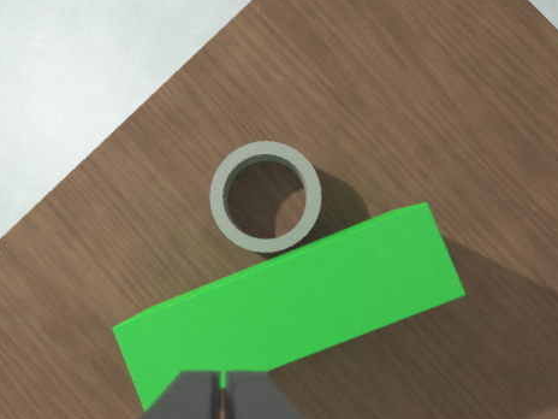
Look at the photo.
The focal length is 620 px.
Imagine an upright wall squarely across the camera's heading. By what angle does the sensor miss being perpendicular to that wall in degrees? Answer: 2
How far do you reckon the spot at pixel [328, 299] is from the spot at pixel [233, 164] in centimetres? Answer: 16
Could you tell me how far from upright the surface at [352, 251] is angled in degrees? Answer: 90
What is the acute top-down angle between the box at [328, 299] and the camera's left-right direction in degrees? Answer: 22
